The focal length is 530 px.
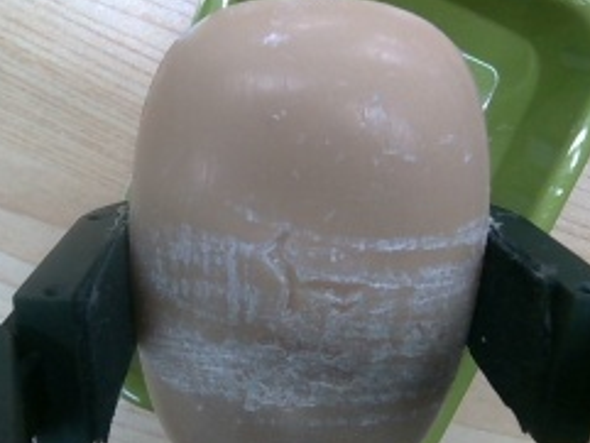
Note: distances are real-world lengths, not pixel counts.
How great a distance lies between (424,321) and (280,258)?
0.025 meters

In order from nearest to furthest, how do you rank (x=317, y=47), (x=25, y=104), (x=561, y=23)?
1. (x=317, y=47)
2. (x=561, y=23)
3. (x=25, y=104)

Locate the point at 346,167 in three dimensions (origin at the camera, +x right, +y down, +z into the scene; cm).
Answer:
(0.7, -0.7, 7.0)

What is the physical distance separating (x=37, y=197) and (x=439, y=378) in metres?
0.122

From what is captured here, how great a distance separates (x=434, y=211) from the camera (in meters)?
0.075

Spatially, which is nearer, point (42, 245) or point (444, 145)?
point (444, 145)

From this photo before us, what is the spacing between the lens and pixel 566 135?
0.127 meters

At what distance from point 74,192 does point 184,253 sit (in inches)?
3.55

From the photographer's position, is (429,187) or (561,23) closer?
(429,187)

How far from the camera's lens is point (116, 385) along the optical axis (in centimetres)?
7.7

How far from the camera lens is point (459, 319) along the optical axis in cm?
8.5

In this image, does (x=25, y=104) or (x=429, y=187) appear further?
(x=25, y=104)

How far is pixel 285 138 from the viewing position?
0.227ft

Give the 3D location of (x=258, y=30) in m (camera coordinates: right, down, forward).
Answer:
(-0.005, -0.025, 0.070)

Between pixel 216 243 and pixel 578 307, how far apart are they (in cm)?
4.8

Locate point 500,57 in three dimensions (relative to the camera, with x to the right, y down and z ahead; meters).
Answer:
(0.054, -0.043, 0.143)

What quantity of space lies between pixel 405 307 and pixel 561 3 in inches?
3.38

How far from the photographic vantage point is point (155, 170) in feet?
0.249

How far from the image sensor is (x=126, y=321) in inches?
3.27

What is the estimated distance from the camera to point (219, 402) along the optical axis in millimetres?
81

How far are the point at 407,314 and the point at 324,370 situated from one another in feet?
0.048

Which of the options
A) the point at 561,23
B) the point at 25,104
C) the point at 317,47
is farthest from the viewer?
the point at 25,104

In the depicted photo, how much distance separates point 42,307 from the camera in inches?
2.53
